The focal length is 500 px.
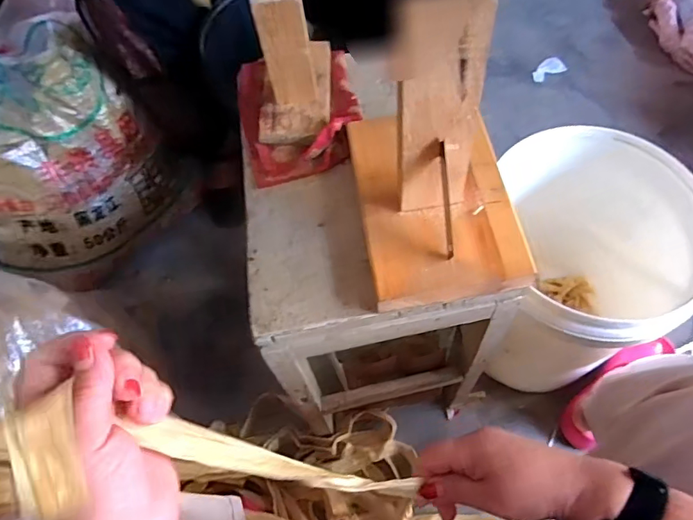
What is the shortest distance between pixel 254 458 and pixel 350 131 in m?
0.333

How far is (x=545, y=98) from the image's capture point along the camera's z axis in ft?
3.910

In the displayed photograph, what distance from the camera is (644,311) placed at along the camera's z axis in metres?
0.706

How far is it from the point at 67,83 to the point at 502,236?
2.411 feet

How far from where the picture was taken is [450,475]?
36.6 cm

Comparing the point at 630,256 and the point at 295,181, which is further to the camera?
the point at 630,256

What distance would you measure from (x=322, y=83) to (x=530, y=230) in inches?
19.79

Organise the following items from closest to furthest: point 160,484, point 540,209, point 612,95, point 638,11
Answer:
point 160,484 → point 540,209 → point 612,95 → point 638,11

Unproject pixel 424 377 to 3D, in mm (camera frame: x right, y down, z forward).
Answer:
(109, 163, 669)

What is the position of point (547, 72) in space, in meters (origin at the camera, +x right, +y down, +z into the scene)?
(0.509, -0.470, 1.233)

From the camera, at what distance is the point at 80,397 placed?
261 mm

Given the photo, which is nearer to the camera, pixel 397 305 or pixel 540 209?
pixel 397 305

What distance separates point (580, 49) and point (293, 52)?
41.14 inches

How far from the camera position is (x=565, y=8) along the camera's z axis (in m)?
1.345

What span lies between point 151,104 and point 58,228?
253 mm

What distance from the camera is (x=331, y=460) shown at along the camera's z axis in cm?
76.1

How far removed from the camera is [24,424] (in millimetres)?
242

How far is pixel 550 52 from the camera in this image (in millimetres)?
1270

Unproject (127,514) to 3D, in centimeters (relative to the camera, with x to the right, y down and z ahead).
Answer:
(-10.9, 12.9, 25.6)

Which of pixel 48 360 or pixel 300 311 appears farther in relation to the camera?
pixel 300 311

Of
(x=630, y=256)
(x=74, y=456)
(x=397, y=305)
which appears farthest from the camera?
(x=630, y=256)

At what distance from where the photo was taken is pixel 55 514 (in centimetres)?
23.3

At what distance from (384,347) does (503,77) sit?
86.1 cm
